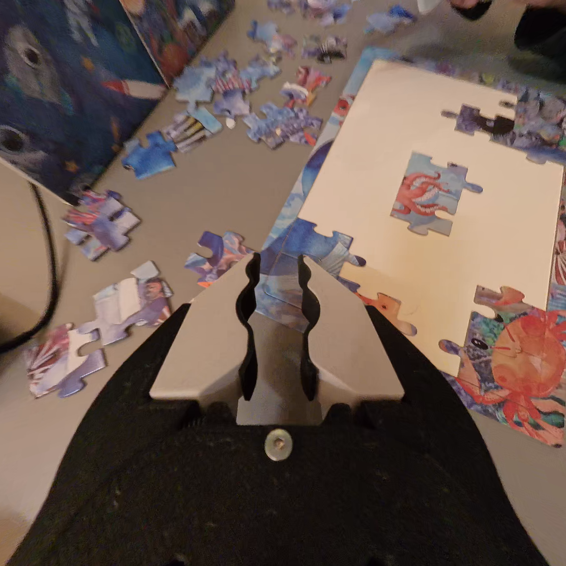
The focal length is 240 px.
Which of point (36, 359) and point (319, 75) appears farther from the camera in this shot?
point (319, 75)

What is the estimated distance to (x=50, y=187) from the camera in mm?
177

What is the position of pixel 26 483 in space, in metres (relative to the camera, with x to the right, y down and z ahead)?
(-0.151, 0.118, 0.140)

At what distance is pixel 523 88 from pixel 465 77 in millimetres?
55

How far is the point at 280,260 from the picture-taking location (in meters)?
0.181

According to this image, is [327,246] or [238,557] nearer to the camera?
[238,557]

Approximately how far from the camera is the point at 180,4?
0.222 m

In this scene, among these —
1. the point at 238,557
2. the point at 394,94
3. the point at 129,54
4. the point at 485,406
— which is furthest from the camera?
the point at 394,94

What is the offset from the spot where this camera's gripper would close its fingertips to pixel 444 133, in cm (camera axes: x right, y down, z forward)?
(14.6, -12.1, 6.3)

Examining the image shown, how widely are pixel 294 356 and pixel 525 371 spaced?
150 millimetres

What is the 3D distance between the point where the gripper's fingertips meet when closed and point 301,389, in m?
0.084

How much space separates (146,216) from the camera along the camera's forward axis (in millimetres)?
195

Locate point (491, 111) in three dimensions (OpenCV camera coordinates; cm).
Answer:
(19.5, -16.0, 22.2)

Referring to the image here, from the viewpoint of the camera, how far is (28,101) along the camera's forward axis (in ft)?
0.507

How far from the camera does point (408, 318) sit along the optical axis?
167mm

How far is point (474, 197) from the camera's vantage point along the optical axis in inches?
7.67

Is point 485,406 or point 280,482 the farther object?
point 485,406

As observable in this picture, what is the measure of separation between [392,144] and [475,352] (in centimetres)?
18.2

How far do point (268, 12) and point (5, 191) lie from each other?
327 mm

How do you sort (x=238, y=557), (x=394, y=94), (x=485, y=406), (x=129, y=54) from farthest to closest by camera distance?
(x=394, y=94), (x=129, y=54), (x=485, y=406), (x=238, y=557)

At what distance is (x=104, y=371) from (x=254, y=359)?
10.3 centimetres

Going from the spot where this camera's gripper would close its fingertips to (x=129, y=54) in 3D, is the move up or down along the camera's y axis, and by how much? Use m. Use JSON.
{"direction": "up", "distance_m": 0.175}

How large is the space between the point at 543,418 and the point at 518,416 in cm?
1.5

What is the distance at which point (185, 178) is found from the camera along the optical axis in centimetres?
20.5

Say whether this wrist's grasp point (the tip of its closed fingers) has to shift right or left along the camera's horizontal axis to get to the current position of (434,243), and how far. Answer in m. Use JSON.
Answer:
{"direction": "right", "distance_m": 0.117}

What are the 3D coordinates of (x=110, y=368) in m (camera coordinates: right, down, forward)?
(-0.115, 0.057, 0.159)

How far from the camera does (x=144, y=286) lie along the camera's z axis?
0.175 metres
